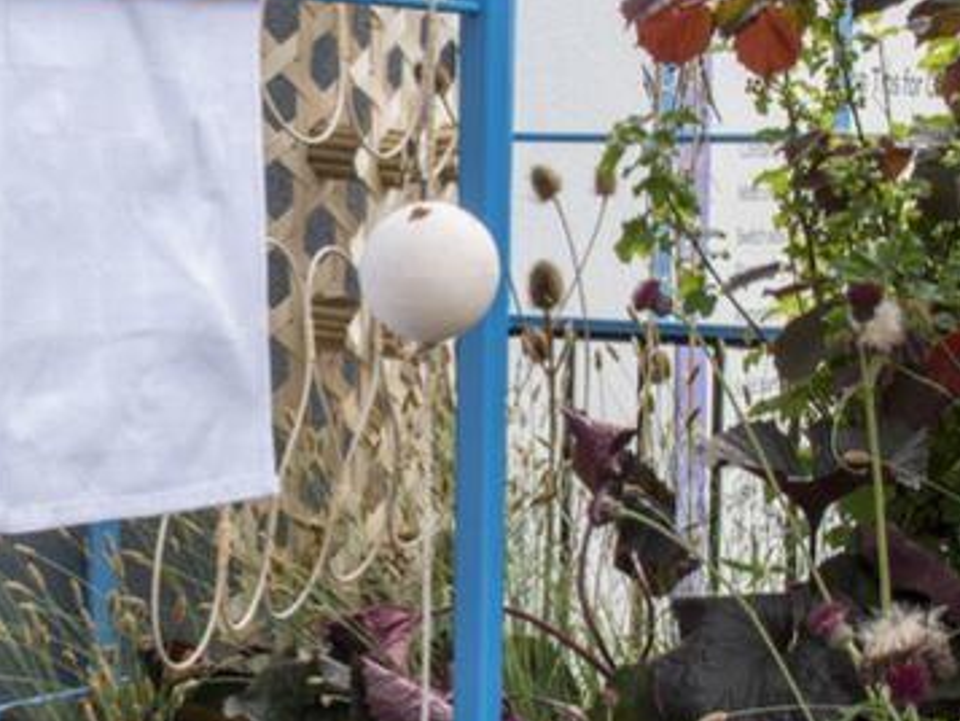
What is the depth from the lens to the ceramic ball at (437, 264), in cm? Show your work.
Opposite edges: (434, 198), (434, 348)
True size across the line of sight ≈ 13.9 cm
Size in pixels = 348 - 198 = 150 px
Focal length ≈ 2610 px
Depth = focal length · true size / size in pixels = 2610 · 13.9 / 150 = 241.9 cm
